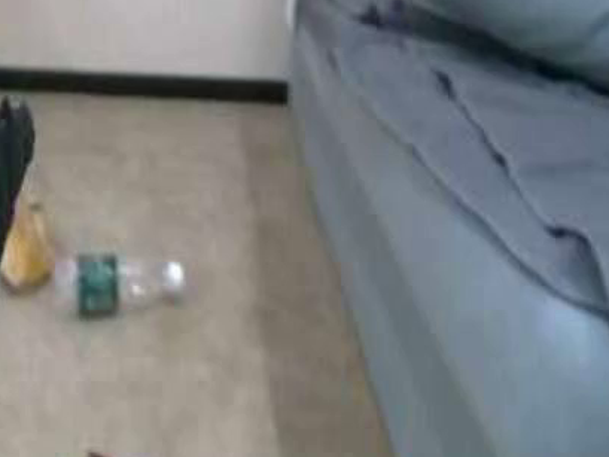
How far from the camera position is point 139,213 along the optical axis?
4.274ft

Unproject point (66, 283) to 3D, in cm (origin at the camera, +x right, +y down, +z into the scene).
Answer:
(-35.9, 6.1, 108.2)

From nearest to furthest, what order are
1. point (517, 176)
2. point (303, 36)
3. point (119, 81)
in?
point (517, 176) < point (303, 36) < point (119, 81)

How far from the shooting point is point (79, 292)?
996 millimetres

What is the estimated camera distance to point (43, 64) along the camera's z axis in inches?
70.08

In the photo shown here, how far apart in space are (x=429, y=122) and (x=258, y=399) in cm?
35.9

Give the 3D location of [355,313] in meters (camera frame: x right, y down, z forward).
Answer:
(0.067, 0.085, 1.010)

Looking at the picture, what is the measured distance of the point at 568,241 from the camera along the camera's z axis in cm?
48.9

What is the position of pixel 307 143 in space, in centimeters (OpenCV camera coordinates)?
(0.3, -12.7, 142.5)

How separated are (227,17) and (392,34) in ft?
3.007

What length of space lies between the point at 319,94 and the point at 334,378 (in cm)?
37.1

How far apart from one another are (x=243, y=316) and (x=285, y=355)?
0.326 ft

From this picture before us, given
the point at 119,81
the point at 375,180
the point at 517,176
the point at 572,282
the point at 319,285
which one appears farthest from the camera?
the point at 119,81

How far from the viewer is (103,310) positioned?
102.2cm

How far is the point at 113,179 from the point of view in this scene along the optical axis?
4.635 ft

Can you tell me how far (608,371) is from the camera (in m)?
0.418

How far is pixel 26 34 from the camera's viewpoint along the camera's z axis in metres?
1.753

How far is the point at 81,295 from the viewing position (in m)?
0.998

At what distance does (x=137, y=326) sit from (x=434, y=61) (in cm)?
48.7

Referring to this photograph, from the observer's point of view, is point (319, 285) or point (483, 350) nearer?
point (483, 350)

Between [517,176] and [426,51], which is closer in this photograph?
[517,176]

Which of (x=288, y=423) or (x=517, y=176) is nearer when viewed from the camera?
(x=517, y=176)

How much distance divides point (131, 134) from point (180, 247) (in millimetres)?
478
